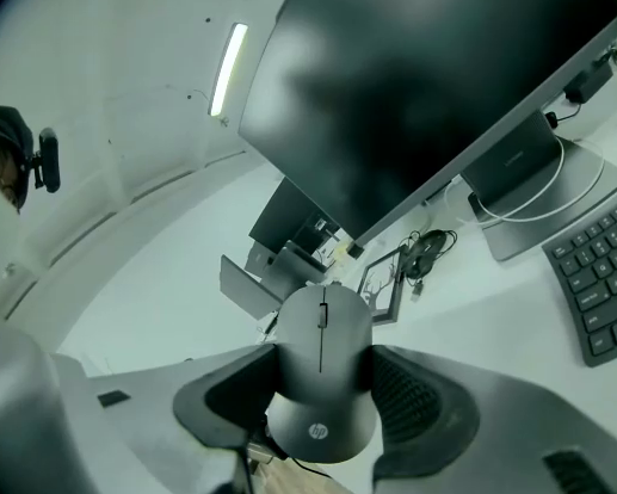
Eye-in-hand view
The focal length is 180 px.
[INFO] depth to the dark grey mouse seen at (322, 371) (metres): 0.078
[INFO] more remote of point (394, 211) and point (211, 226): point (211, 226)
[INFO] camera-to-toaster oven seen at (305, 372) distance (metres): no toaster oven in this image
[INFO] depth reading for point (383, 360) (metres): 0.072
